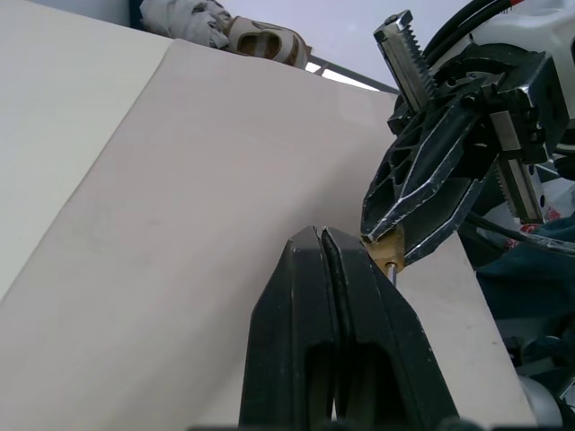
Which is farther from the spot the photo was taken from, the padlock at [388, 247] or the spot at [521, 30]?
The spot at [521, 30].

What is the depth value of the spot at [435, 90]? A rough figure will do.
About 6 in.

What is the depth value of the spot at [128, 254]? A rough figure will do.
About 10 in.

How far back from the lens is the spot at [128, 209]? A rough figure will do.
About 12 in.

